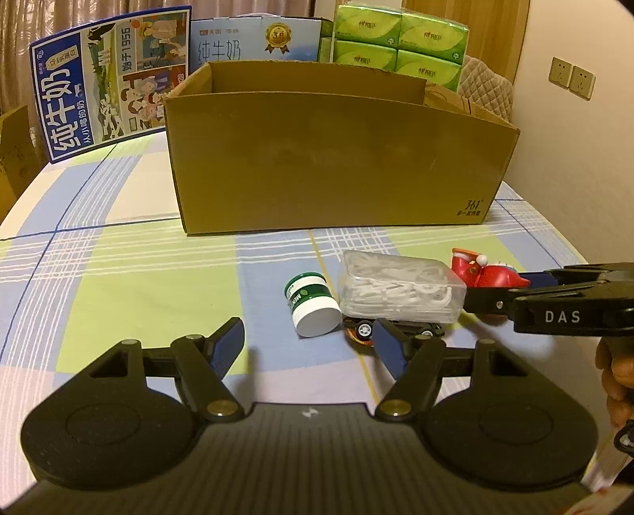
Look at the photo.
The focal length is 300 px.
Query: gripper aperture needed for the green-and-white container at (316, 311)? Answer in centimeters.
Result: 3
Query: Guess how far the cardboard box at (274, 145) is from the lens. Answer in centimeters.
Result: 21
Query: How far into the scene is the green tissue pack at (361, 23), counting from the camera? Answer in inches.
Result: 17
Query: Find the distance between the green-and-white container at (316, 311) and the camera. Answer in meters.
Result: 0.18
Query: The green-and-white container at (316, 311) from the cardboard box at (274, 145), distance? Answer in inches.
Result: 5
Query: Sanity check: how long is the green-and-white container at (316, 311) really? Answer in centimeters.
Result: 4
